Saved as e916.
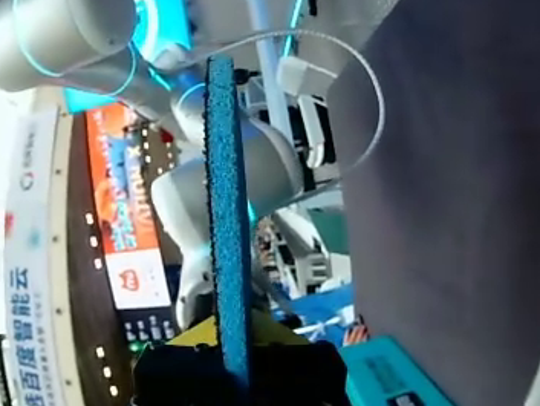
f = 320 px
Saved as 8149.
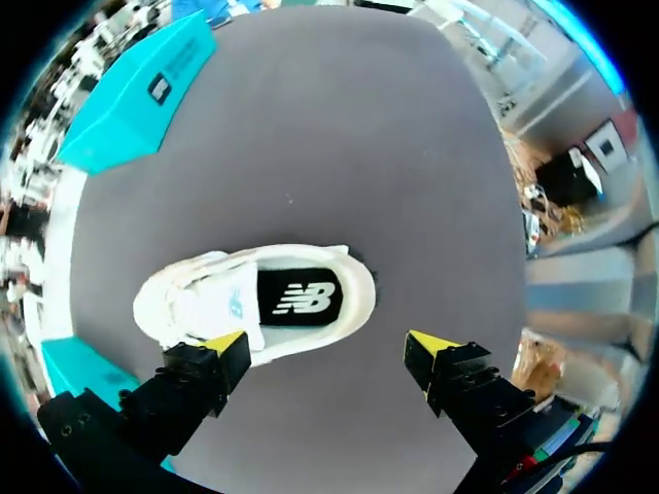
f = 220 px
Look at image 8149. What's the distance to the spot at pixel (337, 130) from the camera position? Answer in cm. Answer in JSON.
{"result_cm": 27.4}
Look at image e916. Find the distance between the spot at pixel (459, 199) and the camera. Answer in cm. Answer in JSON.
{"result_cm": 38.5}
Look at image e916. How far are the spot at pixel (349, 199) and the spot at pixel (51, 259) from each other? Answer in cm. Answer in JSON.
{"result_cm": 691.2}
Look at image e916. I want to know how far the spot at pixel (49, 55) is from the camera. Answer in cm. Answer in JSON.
{"result_cm": 23.2}
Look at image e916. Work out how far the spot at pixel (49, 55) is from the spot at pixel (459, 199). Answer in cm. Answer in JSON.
{"result_cm": 50.8}
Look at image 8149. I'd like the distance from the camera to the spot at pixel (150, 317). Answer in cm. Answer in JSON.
{"result_cm": 17.1}
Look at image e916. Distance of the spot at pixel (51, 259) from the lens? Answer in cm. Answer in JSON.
{"result_cm": 567.6}
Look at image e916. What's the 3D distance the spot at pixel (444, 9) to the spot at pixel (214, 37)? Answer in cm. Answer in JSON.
{"result_cm": 457.1}
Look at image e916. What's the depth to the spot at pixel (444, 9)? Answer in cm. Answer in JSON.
{"result_cm": 30.9}
